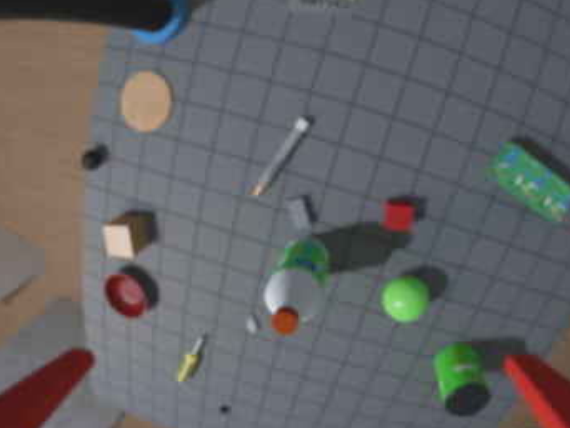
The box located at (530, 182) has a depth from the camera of 44.9 cm.
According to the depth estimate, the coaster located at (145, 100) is 55.7 cm from the camera.
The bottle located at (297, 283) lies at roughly 45.2 cm from the camera.
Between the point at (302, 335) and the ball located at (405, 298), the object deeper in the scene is the point at (302, 335).
